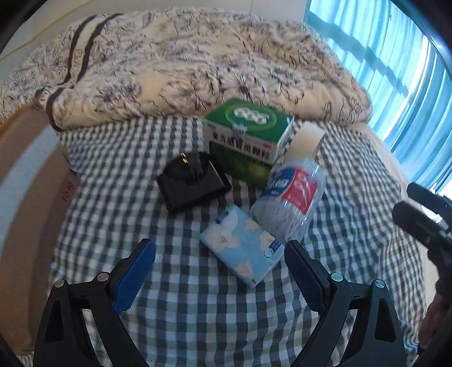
[request] Which object is physically narrower, the red label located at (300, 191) or the pale blue tissue pack?
[reply] The red label
[request] in the picture, is the pale blue tissue pack down or up relative to the red label?
[reply] Down
[request] Determine whether the red label must move left or right to become horizontally centred in the image.
[reply] Left
